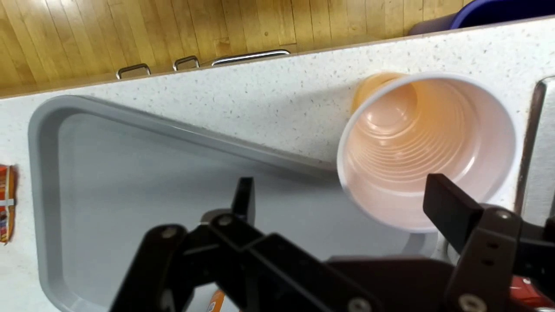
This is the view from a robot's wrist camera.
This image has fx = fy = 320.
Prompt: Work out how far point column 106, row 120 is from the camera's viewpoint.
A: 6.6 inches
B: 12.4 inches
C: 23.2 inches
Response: B

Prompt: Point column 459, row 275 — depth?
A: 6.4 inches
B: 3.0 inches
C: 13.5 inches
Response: B

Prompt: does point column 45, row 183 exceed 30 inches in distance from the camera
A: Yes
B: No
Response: B

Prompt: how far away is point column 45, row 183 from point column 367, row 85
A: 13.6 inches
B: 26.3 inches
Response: A

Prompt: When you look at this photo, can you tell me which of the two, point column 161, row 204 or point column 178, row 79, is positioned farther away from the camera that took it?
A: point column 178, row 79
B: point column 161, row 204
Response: B

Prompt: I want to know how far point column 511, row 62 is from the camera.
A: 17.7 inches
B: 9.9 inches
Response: B

